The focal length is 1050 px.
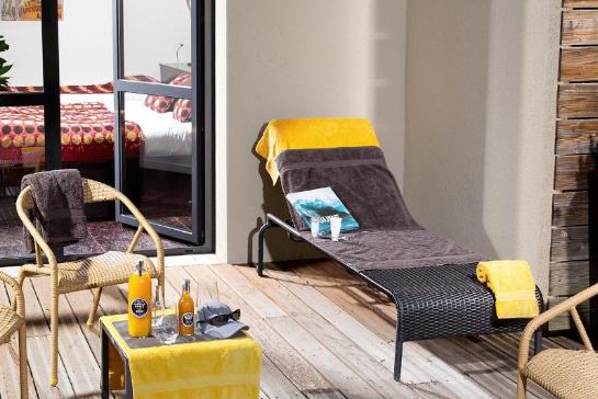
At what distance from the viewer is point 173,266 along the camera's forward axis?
6424mm

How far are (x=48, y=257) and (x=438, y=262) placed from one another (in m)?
1.84

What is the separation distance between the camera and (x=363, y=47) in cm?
653

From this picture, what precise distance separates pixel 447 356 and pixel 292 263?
1.81 m

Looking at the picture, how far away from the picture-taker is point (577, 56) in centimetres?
500

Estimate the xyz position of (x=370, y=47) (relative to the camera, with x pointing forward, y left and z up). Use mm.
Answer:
(6545, -439, 941)

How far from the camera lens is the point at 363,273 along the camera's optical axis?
4.91 metres

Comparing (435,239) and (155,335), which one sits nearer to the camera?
(155,335)

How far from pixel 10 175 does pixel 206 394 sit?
3.12 metres

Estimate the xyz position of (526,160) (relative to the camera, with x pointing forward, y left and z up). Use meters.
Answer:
(5.26, -1.11, 0.19)

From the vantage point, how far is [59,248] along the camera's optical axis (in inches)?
236

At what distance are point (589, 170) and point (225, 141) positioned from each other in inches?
86.4

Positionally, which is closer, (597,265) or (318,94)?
(597,265)

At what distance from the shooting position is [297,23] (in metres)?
6.35

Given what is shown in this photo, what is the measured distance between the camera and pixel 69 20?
22.7ft

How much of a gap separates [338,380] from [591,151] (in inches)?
65.6

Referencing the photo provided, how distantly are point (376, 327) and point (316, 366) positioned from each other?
663 mm

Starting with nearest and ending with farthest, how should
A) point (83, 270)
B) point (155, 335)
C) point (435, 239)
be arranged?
1. point (155, 335)
2. point (83, 270)
3. point (435, 239)

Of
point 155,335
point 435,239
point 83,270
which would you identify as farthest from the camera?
point 435,239

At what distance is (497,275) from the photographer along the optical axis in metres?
4.64

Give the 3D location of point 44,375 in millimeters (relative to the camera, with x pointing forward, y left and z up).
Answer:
(4549, 1115, -774)

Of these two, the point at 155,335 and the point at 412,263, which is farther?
the point at 412,263

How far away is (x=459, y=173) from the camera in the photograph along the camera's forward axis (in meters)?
6.03
